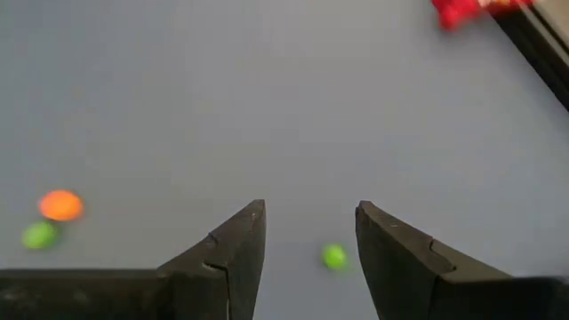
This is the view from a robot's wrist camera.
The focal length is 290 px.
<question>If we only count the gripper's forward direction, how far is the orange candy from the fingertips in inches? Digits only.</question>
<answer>1.6</answer>
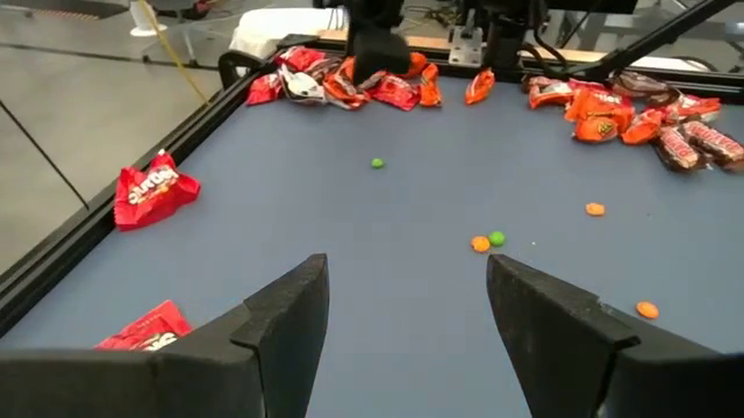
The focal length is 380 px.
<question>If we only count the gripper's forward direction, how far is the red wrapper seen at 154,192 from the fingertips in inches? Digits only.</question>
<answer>9.5</answer>
